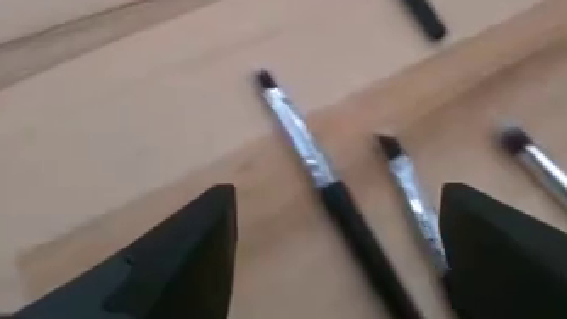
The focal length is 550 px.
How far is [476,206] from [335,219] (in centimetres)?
4.9

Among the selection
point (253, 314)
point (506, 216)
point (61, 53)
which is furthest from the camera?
point (61, 53)

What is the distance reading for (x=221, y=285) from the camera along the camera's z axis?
0.094 metres

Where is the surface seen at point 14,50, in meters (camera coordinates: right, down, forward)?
(-0.072, -0.029, 0.146)

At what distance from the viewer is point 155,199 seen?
0.134 metres

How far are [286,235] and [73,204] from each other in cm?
5.1

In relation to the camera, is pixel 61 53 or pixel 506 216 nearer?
pixel 506 216

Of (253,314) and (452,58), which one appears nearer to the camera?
(253,314)

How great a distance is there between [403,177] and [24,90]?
100 mm

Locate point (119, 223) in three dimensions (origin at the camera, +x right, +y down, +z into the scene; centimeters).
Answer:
(-3.8, 1.5, 13.1)

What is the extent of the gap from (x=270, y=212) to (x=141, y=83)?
0.049 m

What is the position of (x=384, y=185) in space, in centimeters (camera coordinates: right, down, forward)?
(2.6, 0.7, 14.2)

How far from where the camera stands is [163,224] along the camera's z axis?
0.088 meters

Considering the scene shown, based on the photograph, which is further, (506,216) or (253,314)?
(253,314)

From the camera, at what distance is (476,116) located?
153 mm

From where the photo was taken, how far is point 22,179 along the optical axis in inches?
5.20

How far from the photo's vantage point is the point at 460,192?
3.89 inches

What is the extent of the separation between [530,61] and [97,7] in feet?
0.421

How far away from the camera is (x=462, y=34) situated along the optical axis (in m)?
0.164

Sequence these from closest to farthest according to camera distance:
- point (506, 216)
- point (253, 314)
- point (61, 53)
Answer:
point (506, 216) < point (253, 314) < point (61, 53)

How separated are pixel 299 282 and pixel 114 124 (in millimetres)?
61

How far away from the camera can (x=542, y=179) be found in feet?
0.482

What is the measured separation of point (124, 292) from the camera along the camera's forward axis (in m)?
0.066
